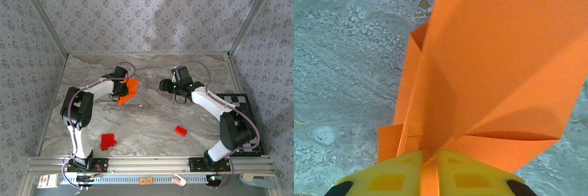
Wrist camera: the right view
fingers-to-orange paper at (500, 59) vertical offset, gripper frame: Up by 4.4 cm.
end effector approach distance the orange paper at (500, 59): 1.6 cm.
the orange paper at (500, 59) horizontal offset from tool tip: Right by 3.1 cm.
